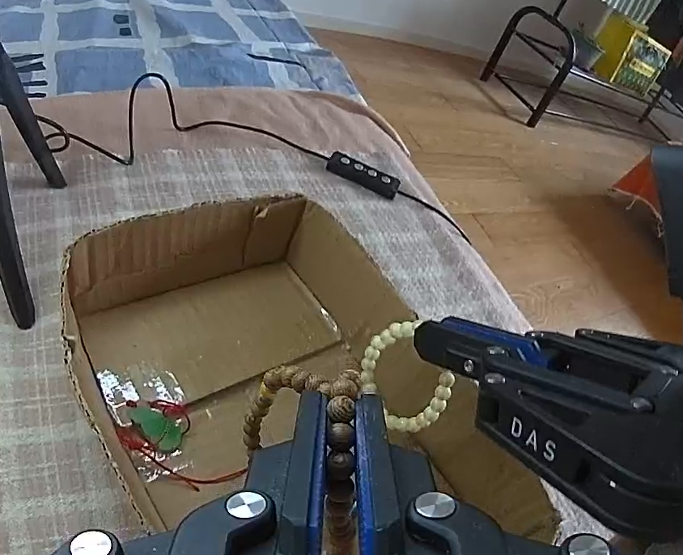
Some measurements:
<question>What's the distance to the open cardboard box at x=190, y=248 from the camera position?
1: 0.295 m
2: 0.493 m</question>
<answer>1: 0.295 m</answer>
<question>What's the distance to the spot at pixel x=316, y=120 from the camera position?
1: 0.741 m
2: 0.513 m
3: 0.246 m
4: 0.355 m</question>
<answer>2: 0.513 m</answer>
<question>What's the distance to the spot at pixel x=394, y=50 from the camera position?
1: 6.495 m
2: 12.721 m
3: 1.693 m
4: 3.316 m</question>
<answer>3: 1.693 m</answer>
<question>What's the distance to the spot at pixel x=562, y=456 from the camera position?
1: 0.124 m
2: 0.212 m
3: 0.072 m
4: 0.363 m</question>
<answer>1: 0.124 m</answer>
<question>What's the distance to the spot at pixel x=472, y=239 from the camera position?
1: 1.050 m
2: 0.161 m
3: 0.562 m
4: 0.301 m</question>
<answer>1: 1.050 m</answer>
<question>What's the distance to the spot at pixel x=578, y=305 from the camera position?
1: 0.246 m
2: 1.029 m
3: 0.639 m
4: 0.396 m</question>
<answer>2: 1.029 m</answer>
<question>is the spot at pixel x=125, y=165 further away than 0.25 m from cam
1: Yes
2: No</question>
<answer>1: Yes</answer>
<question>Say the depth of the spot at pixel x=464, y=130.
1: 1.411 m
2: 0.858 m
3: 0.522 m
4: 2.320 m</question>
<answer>1: 1.411 m</answer>
